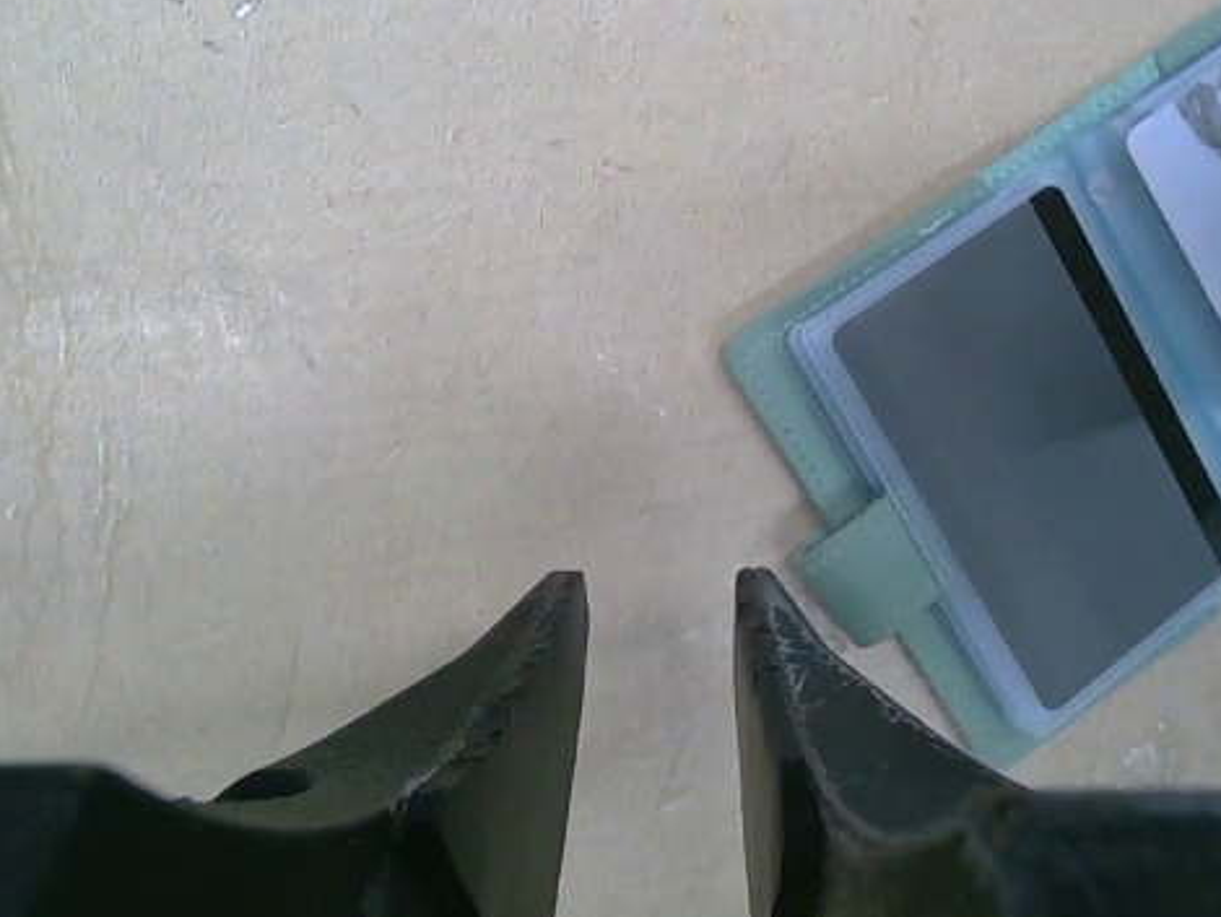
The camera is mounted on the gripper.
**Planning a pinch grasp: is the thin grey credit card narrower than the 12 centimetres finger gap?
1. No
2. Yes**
2

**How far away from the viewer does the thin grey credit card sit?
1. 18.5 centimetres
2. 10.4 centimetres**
1

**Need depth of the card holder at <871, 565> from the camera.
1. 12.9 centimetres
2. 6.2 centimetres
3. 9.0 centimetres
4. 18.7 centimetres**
4

